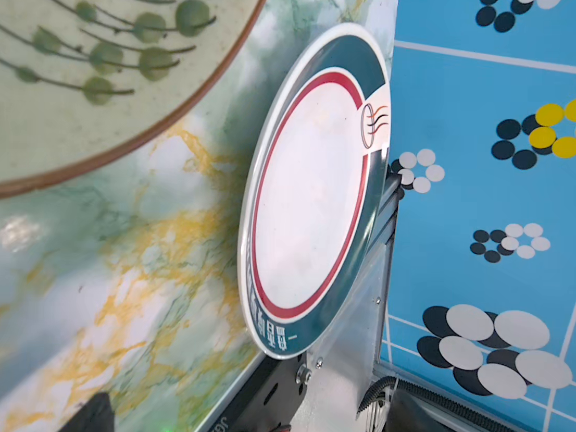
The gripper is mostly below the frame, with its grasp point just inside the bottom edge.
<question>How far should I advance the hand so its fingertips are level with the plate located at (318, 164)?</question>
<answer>~5.8 inches</answer>
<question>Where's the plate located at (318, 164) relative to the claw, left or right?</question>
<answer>right</answer>
